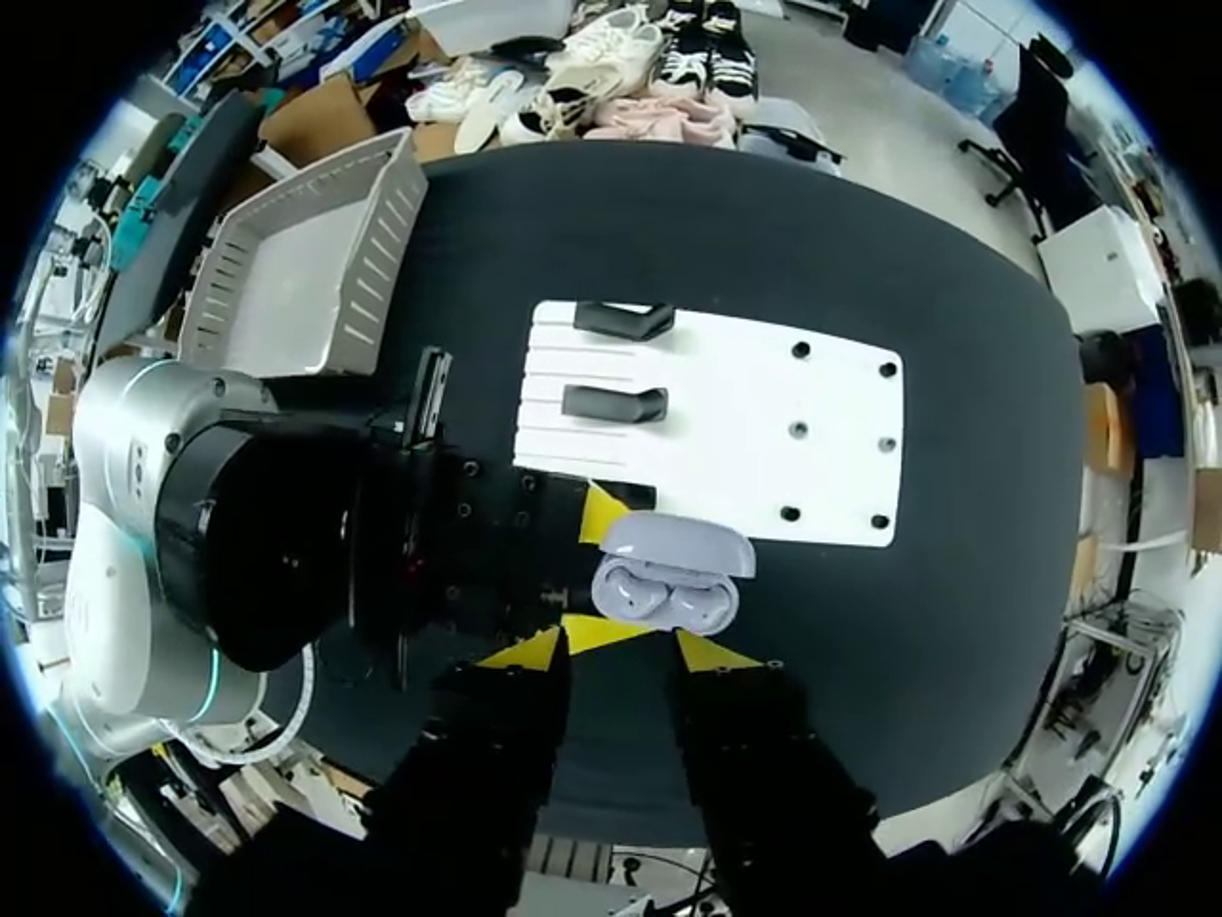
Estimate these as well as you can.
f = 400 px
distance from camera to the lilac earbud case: 13 cm
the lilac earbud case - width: 5 cm
